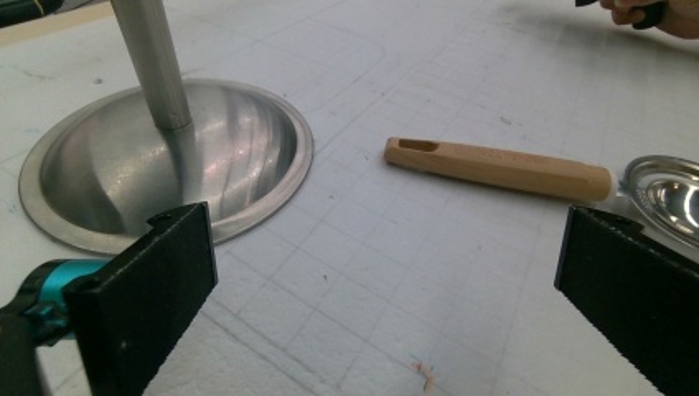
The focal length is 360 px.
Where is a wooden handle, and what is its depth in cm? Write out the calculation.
Location: (559, 177)
Opposite edges: (386, 149), (614, 187)
Span in the image = √((614 - 386)² + (187 - 149)²) = 231 px
Actual span ≈ 12.5 cm
Depth = focal length × actual span / span in the image = 360 × 12.5 / 231 = 19.5 cm
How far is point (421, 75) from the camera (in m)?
0.304
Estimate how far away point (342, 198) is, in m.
0.187
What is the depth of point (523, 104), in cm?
28.2
